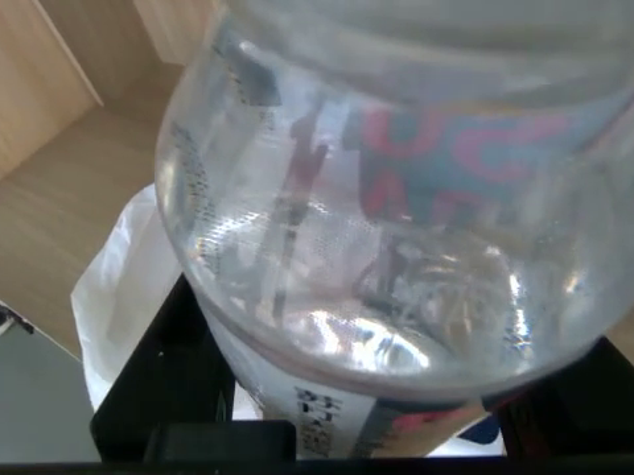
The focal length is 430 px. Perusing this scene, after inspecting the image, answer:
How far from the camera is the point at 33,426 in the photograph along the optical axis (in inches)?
44.13

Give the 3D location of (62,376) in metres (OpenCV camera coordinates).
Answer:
(-0.732, 0.401, 1.210)

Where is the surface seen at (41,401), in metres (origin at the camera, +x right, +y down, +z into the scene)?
(-0.766, 0.457, 1.166)

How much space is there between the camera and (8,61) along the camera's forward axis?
593 millimetres

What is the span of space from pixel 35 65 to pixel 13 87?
0.046 m

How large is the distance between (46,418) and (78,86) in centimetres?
92.7

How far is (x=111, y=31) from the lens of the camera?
69.2 centimetres

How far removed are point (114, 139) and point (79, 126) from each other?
7.7 cm

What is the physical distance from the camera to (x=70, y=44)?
64.5 cm

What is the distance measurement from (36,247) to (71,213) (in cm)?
6.5

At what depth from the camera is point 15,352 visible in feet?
4.213

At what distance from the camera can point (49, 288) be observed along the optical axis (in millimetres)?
502

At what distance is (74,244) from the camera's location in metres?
0.546

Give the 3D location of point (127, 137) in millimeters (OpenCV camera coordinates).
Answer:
(-309, -163, 689)

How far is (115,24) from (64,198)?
0.311m

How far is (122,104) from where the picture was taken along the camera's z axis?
0.751m

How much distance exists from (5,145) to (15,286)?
0.250 m

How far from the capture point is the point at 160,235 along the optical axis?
1.451ft
